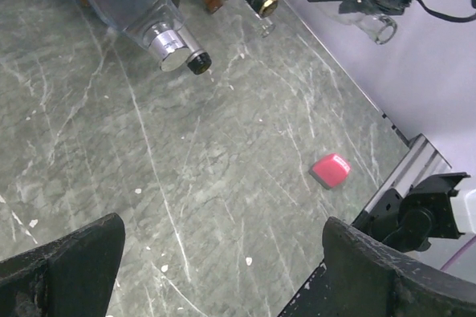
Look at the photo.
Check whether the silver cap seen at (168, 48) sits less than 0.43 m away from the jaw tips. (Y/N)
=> Y
